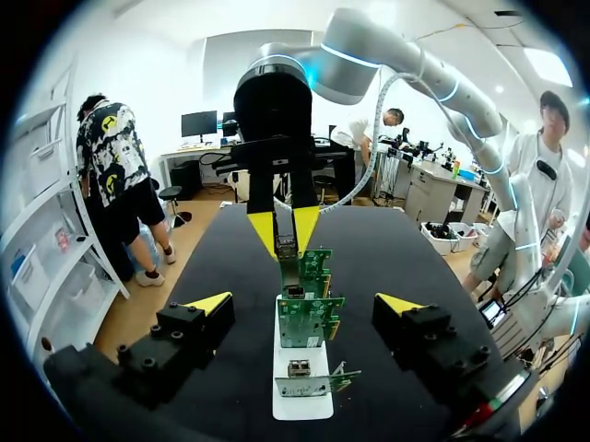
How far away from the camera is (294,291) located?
179 mm

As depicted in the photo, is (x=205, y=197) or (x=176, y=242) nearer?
(x=176, y=242)

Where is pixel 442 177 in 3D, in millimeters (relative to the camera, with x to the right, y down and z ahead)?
(1360, -472, 1504)

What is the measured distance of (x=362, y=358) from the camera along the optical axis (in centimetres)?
24.2

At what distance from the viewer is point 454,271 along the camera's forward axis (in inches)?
54.92

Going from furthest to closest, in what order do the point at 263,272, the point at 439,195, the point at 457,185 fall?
the point at 457,185, the point at 439,195, the point at 263,272

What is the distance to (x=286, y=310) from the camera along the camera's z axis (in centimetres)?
18.4

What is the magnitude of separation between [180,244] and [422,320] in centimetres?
198.0

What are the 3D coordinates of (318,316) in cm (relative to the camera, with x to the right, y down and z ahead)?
(1.6, 9.7, 19.0)

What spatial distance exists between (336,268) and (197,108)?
321.1 cm

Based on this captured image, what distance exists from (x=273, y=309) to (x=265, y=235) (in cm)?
22.7

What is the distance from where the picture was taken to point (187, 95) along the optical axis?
84.42 inches

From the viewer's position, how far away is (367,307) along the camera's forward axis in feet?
1.092

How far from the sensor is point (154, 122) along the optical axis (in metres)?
1.658

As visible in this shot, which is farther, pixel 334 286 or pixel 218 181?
pixel 218 181

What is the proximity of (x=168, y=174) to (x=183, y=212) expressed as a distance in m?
0.688

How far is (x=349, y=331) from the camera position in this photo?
0.950 feet

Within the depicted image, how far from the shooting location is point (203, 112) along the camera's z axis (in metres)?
2.194

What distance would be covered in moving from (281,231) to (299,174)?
0.366 metres

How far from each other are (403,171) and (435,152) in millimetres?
801

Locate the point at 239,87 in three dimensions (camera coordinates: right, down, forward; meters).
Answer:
(-0.052, -0.112, 0.122)

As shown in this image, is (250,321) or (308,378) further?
(250,321)

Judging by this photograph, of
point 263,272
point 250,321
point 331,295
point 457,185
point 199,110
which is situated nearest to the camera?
point 250,321
